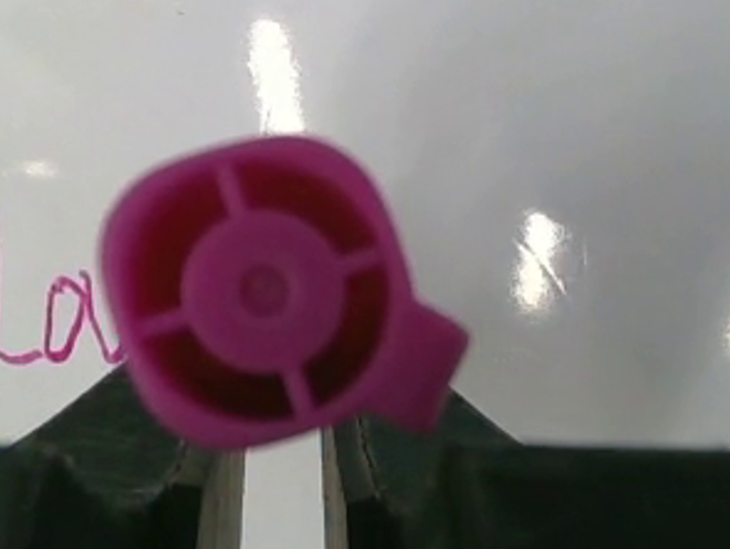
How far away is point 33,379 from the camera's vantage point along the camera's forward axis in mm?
255

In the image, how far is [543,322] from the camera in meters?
0.197

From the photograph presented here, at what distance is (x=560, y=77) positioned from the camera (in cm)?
17.6

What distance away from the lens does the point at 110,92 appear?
21.2 cm

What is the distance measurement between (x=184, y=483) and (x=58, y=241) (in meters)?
0.179

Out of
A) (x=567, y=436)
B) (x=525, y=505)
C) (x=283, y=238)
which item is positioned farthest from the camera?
(x=567, y=436)

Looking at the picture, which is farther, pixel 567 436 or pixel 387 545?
pixel 567 436

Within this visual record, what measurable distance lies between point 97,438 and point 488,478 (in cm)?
5.3

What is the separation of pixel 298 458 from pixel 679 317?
9.5 cm

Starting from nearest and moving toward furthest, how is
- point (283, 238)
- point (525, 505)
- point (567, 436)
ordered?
point (525, 505), point (283, 238), point (567, 436)

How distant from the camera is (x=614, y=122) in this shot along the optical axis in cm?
17.6

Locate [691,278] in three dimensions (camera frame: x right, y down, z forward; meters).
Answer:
(0.060, 0.000, 0.183)

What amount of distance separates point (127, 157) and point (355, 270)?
6.50 inches

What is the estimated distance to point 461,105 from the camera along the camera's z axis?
0.605 feet

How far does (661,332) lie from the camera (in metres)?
0.189

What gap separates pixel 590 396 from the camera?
0.655 feet

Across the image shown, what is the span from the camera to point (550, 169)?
0.184 meters

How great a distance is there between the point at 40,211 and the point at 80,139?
0.081 ft

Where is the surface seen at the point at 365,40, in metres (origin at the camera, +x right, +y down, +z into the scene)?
(0.000, -0.045, 0.185)

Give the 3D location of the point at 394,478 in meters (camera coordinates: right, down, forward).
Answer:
(0.002, 0.015, 0.074)

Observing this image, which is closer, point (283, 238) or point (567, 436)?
point (283, 238)
